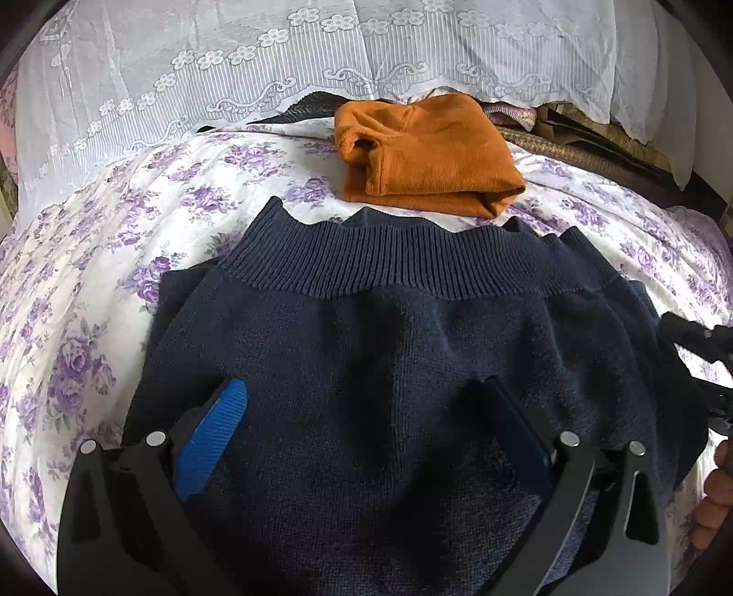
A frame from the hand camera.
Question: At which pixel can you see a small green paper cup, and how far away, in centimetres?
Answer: Not in view

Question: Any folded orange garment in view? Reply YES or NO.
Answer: YES

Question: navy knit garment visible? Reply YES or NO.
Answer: YES

